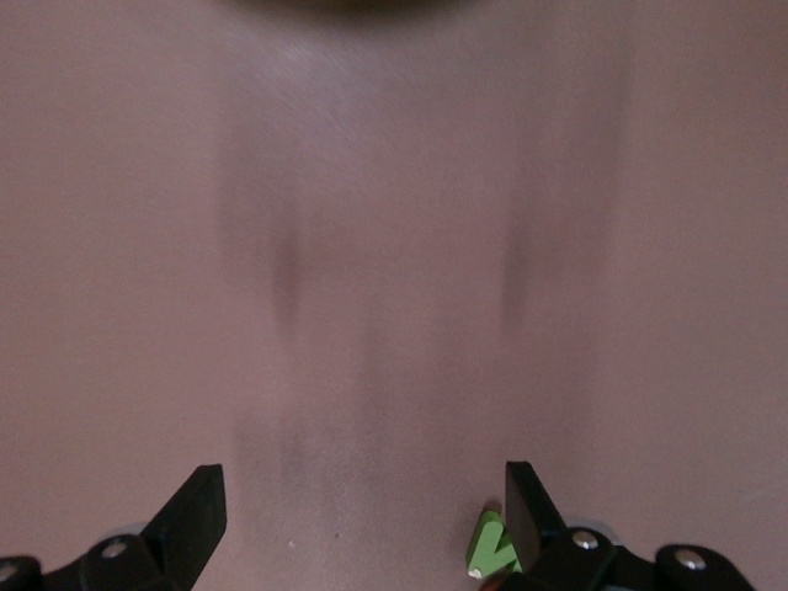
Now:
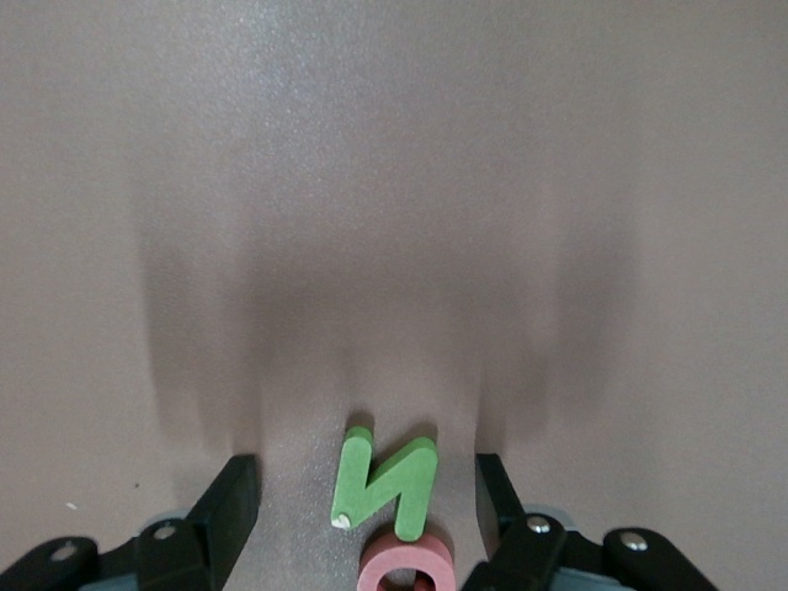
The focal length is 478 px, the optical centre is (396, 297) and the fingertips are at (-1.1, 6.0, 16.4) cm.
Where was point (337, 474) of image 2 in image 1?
[474, 546]
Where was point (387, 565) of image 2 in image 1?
out of view
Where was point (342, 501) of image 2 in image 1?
[477, 561]
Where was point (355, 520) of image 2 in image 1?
[485, 572]
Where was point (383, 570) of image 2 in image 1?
out of view
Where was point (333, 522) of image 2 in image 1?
[469, 573]
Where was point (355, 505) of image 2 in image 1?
[486, 563]
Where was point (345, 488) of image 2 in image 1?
[480, 553]
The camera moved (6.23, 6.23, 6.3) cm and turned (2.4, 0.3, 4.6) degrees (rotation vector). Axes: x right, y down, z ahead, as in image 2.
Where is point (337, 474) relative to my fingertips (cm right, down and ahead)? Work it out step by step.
Match in image 1: (474, 546)
Lens distortion: small
Corrected for the turn = (474, 546) rotated by (-2.4, -0.3, -4.6) degrees = (494, 565)
Parallax in x = 494 - 337 = 157 px
Pixels from centre = 494 - 396 = 98 px
Depth = (focal length * move right - pixels from centre * move ahead) / parallax = (478 * 6.23 - 98 * 6.3) / 157 = (2977.94 - 617.4) / 157 = 2360.54 / 157 = 15.0 cm
Right of the camera = (x - centre x) * depth / focal length = (337 - 396) * 15.0 / 478 = -1.9 cm
Down from the camera = (y - centre y) * depth / focal length = (474 - 297) * 15.0 / 478 = 5.6 cm
From the fingertips = (right, down, depth) - fingertips = (-1.9, 5.6, 15.0) - (-1.1, 6.0, 16.4) = (-0.8, -0.4, -1.4) cm
Between the fingers? yes
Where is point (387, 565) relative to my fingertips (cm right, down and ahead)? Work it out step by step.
Match in image 1: out of view, so can't triangulate
Estimated depth: about 15.0 cm
Right of the camera = (x - centre x) * depth / focal length = (387 - 396) * 15.0 / 478 = -0.3 cm
Down from the camera = (y - centre y) * depth / focal length = (565 - 297) * 15.0 / 478 = 8.4 cm
From the fingertips = (right, down, depth) - fingertips = (-0.3, 8.4, 15.0) - (-1.1, 6.0, 16.4) = (0.8, 2.4, -1.4) cm
Between the fingers? no
